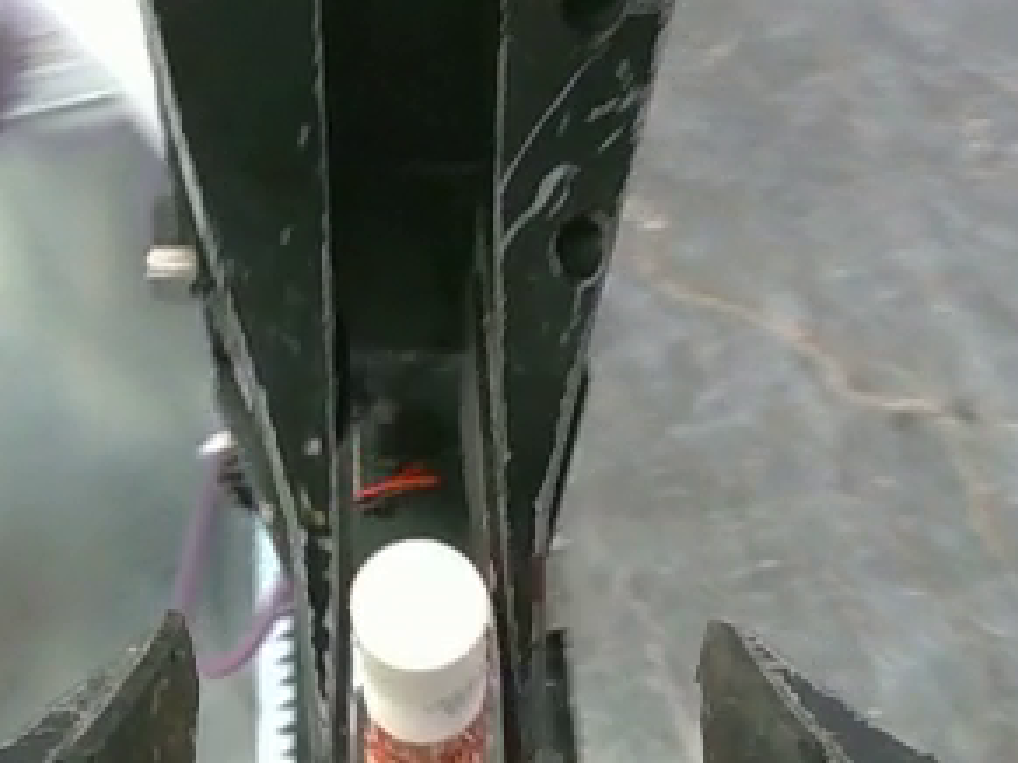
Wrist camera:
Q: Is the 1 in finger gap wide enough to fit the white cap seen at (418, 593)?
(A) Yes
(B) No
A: (A)
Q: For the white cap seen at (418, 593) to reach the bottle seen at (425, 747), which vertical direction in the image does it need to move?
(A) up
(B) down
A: (B)
